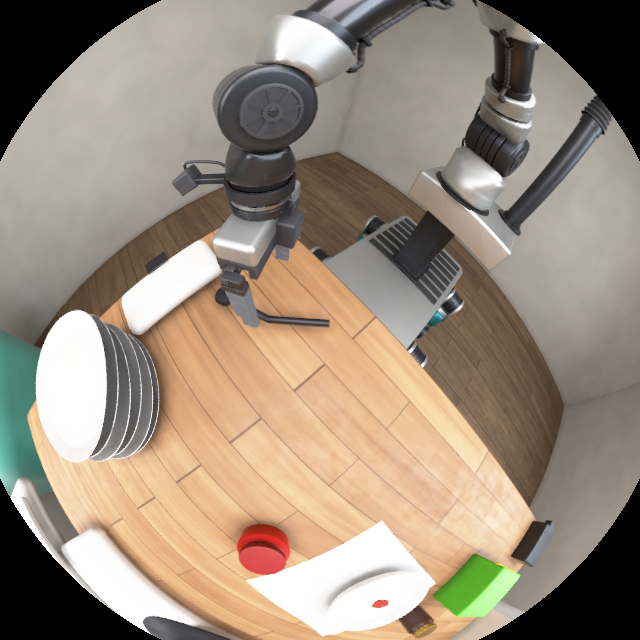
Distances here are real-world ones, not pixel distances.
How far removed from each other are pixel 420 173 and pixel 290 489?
69.7cm

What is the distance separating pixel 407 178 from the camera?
182.3 centimetres

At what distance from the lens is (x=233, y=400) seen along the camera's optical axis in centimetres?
35.8

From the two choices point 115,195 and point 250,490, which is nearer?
point 250,490

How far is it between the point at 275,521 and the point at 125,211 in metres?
2.029

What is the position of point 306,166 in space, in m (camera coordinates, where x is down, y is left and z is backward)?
(-1.652, 0.145, -1.908)

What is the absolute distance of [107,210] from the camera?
2.901 feet

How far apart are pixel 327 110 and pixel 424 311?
235.4 centimetres

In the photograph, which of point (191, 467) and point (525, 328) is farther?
point (525, 328)

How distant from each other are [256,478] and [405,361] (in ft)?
1.271

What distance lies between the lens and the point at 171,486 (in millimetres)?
262

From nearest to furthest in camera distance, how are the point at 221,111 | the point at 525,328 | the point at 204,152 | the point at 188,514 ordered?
the point at 221,111 < the point at 188,514 < the point at 204,152 < the point at 525,328

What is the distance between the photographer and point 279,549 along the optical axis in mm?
209

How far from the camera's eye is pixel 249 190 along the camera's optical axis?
153mm

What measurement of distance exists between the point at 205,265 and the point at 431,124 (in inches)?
88.40

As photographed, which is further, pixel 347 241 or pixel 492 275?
pixel 492 275

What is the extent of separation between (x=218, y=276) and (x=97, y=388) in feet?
1.134

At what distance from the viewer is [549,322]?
1333 millimetres

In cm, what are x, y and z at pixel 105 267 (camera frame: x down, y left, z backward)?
(-44.2, 180.5, -112.8)

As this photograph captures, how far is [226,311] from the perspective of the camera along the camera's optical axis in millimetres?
421

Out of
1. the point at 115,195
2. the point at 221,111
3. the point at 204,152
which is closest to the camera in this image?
the point at 221,111

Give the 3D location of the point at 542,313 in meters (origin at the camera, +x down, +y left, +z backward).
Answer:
(-0.068, -2.313, -1.378)

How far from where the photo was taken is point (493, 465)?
363mm
